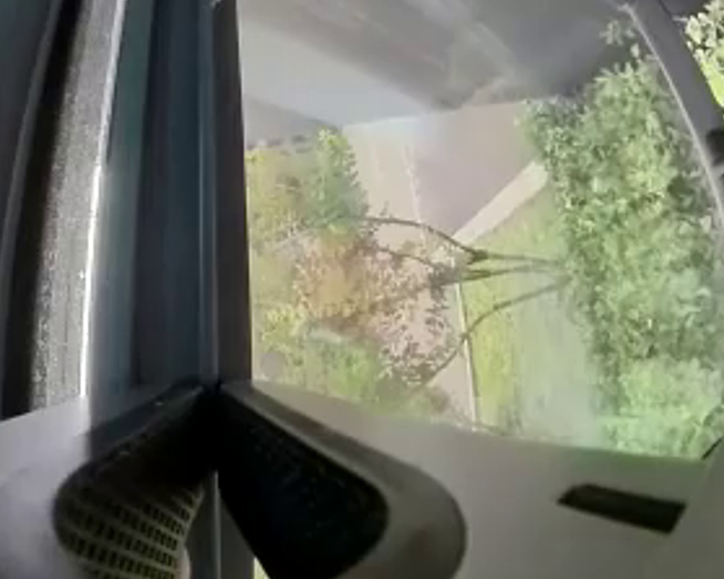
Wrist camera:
[request] If I drew a straight line from the bar at (180,146) to pixel (172,216), how long would it be? I need it in millimeters. A rough figure will do. Use a full sentence.
[reply] The 3D distance between the bar at (180,146) and pixel (172,216) comes to 23 millimetres.
[request] Is the bar at (180,146) less than 52 millimetres out from the lens? Reply YES or NO.
[reply] NO
[request] Can you tell me whether pixel (234,268) or pixel (336,45) is closer to the camera? Use a full sentence.
[reply] Pixel (234,268) and pixel (336,45) differ in depth, and the closer of them is pixel (234,268).
[request] Range to pixel (149,183)? I need it in millimeters. A rough figure will do. Tell me briefly.
[reply] Pixel (149,183) lies at roughly 105 millimetres from the camera.
[request] How far is pixel (234,268) located from pixel (9,61)? I need it in millimeters. A rough figure will do. Tell me briefly.
[reply] The estimated distance from pixel (9,61) to pixel (234,268) is 114 millimetres.
[request] Tell me the distance between the camera and pixel (172,216). I need it in millimeters. A rough figure will do. Tell me briefly.
[reply] In camera coordinates, pixel (172,216) has a depth of 107 millimetres.
[request] I'd like the distance from the camera to pixel (149,349). I need it in millimeters. A rough figure will do. Tell me briefly.
[reply] Along the camera's viewing axis, pixel (149,349) is 106 millimetres out.
